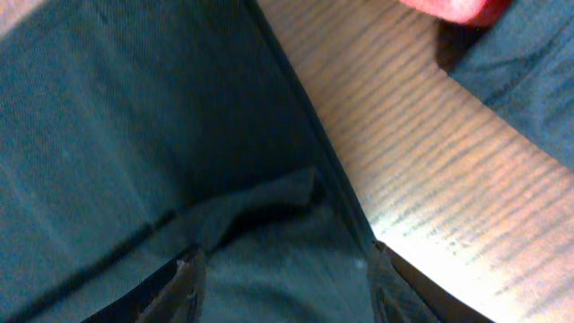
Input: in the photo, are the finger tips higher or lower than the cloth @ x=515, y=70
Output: In the photo, the finger tips appear lower than the cloth @ x=515, y=70.
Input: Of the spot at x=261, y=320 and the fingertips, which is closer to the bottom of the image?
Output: The spot at x=261, y=320 is nearer the bottom of the image than the fingertips.
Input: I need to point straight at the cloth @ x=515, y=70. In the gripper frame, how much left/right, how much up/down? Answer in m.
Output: Shift 0.069 m right and 0.060 m up.
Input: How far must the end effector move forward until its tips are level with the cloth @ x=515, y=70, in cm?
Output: Roughly 1.9 cm ahead of the tips.
